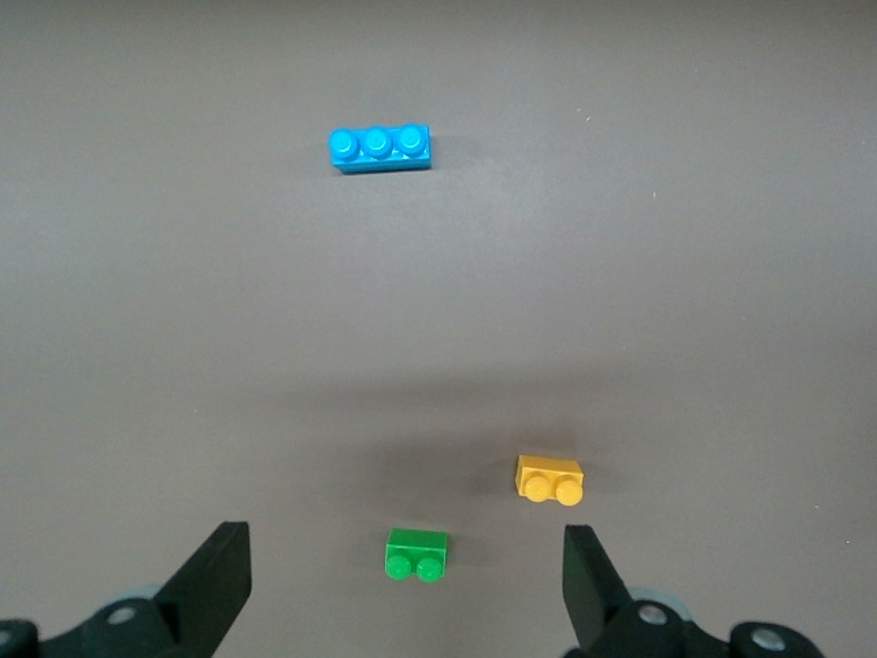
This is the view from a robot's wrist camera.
Which sideways direction, right or left, would not bring the gripper nearer to the blue three-stud brick at <358, 150> as the camera sees it?
Right.
If the two objects switched spots, which would shift right in the camera's view, the blue three-stud brick at <358, 150> or the yellow block at <543, 479>?
The blue three-stud brick.
Judged from the camera's view, is the sentence 'the yellow block at <543, 479> is not on the gripper's left' true or false?
True.
